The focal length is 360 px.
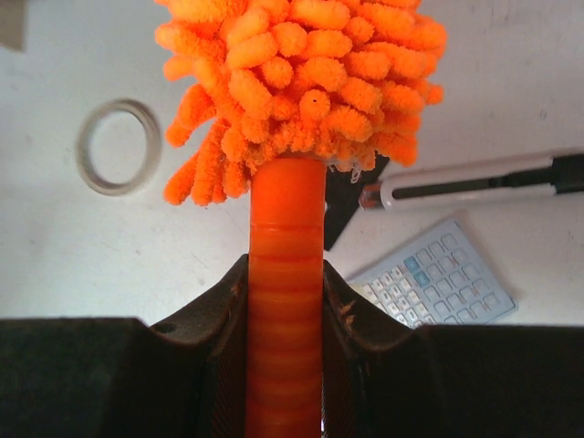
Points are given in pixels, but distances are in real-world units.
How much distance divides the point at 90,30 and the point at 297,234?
39.2cm

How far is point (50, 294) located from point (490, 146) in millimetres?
444

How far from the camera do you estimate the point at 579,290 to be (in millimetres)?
257

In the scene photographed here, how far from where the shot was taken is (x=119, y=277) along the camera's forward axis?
1.180ft

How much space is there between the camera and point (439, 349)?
1.35 inches

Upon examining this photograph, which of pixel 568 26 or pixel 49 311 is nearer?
pixel 568 26

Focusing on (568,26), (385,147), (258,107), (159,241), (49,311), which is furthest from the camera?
(49,311)

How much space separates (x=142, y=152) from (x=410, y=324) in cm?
28.8

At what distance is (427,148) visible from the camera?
0.285 metres

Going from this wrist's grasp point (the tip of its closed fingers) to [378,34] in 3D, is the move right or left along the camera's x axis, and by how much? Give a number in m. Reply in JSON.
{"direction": "right", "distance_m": 0.026}

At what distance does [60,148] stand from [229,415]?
398 mm

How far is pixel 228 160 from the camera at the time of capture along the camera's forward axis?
10.9 cm

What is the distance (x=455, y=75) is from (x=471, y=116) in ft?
0.114

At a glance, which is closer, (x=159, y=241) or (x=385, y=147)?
(x=385, y=147)

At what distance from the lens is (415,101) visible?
0.341ft

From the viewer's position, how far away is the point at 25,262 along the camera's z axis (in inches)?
15.41

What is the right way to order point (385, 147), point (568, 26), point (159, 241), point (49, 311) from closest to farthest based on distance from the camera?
point (385, 147) < point (568, 26) < point (159, 241) < point (49, 311)

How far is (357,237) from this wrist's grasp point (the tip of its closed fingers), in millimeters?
160

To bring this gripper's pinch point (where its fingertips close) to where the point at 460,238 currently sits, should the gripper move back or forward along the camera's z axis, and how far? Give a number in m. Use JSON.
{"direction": "forward", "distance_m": 0.117}

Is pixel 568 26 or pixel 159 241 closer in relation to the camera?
pixel 568 26

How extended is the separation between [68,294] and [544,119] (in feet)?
1.510

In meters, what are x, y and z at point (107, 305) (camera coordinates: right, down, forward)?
(-0.186, 0.083, 0.363)

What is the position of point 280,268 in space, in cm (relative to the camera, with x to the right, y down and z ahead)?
(-0.3, 1.3, 10.7)

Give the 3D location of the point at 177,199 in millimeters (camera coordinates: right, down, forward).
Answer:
(-34, -7, 108)

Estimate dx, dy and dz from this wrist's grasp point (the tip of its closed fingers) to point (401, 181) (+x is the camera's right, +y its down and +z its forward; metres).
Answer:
(0.088, -0.050, 0.133)

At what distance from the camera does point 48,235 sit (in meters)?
0.383

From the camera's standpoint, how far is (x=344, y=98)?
9.9 centimetres
